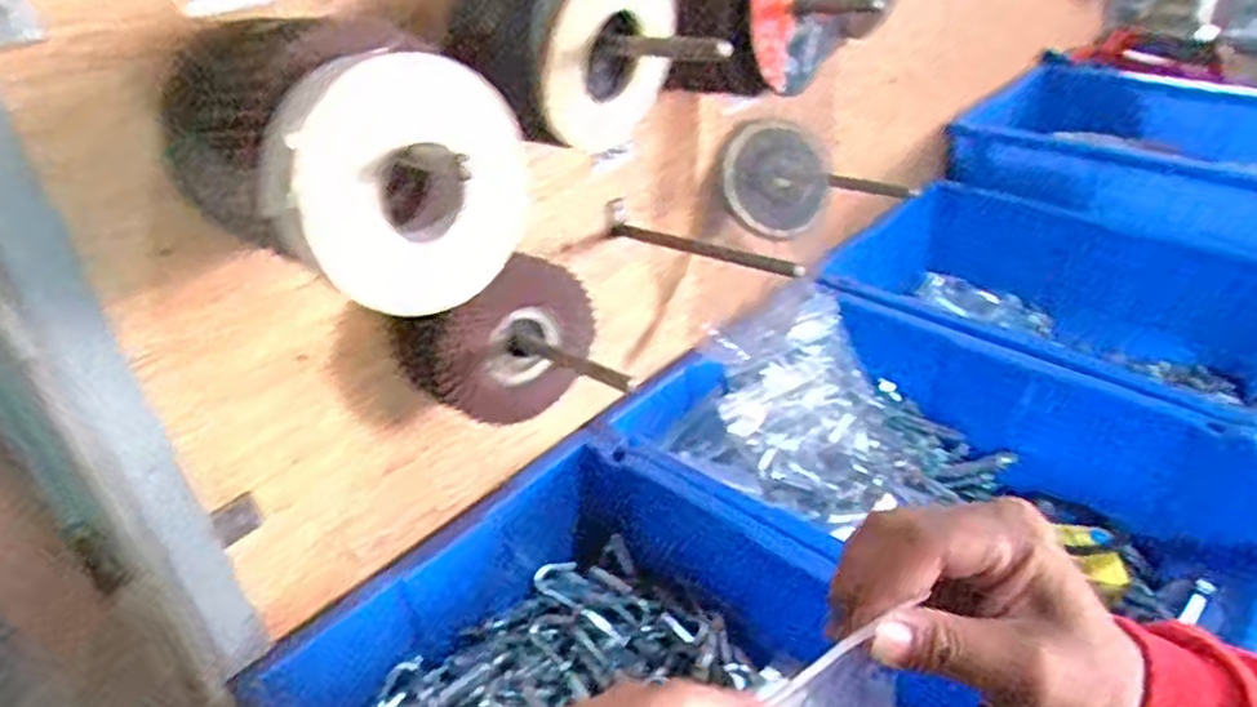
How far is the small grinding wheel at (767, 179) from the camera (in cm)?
65.7
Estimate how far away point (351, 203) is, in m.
0.306
